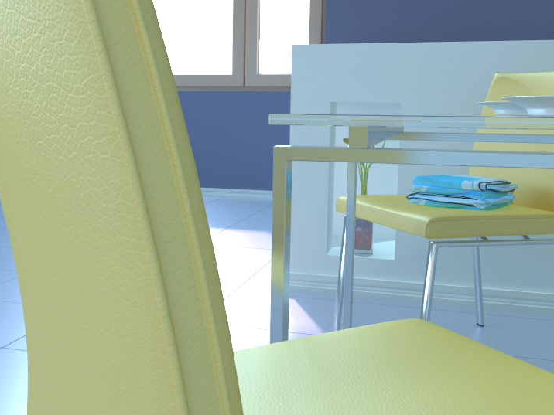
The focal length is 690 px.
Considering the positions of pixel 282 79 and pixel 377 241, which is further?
pixel 282 79

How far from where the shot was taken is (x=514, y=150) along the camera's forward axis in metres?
1.74

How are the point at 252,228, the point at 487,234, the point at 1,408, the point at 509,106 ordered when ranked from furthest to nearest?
the point at 252,228 > the point at 487,234 > the point at 1,408 > the point at 509,106

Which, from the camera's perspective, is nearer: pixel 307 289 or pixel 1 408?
pixel 1 408

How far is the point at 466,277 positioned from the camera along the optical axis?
2147 mm

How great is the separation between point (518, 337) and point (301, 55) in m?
1.04

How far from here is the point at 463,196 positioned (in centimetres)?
156

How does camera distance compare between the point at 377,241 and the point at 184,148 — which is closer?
the point at 184,148

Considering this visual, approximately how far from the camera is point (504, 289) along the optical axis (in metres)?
2.13

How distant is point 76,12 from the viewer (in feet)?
0.62

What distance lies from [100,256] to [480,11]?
13.9ft

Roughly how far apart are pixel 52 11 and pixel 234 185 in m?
4.40

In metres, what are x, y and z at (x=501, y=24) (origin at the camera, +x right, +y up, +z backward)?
(1.30, 1.07, -4.08)

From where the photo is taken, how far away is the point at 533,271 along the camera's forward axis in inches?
82.7

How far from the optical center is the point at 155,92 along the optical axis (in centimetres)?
20

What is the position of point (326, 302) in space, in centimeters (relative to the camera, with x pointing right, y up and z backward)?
(15, -30, -216)

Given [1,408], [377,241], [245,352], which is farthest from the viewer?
[377,241]

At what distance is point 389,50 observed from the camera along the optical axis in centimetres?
211

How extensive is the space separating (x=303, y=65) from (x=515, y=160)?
5.00ft

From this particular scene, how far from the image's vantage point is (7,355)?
161 centimetres

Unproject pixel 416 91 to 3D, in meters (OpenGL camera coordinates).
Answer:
(0.42, 0.35, -2.11)

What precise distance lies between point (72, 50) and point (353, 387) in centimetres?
42

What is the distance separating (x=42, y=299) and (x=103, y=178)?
125 millimetres
